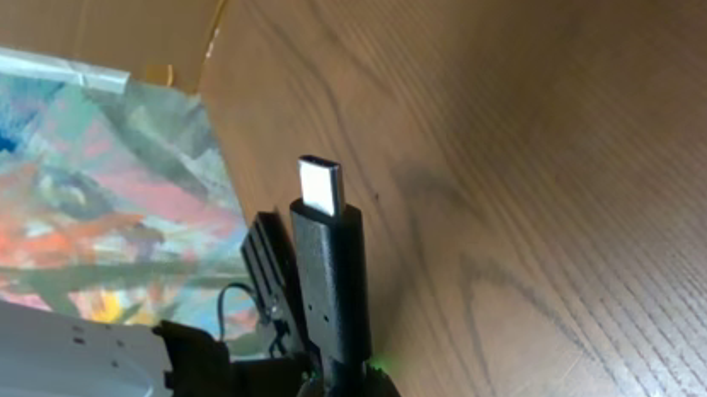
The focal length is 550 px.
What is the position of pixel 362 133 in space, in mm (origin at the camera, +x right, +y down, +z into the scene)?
(7, -56, 487)

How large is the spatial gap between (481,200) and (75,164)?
2.521ft

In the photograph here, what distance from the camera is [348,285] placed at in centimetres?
8.5

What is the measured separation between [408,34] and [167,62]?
0.509 metres

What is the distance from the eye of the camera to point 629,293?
28.2 cm

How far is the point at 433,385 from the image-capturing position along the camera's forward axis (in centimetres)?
38.7

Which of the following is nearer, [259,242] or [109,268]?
[259,242]

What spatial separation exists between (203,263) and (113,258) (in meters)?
0.192

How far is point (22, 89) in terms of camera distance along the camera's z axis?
31.00 inches

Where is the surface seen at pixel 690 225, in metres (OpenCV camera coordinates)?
(0.157, 0.013, 0.263)

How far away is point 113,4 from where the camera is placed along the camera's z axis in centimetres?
74.4

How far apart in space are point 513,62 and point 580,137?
0.072 meters

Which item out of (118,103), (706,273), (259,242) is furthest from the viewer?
(118,103)

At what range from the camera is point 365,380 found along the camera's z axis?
0.280ft

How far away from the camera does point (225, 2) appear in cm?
79.1

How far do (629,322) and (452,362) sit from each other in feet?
0.423

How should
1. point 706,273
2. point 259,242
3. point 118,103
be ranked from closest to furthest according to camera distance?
point 706,273 < point 259,242 < point 118,103

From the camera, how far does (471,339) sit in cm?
36.3

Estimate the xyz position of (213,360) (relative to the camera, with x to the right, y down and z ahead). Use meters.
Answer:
(-0.110, 0.127, 0.426)

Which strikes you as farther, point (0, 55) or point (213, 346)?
point (0, 55)

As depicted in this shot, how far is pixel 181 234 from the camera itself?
110.7cm

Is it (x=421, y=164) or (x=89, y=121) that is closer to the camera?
(x=421, y=164)

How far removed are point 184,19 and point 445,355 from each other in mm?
633
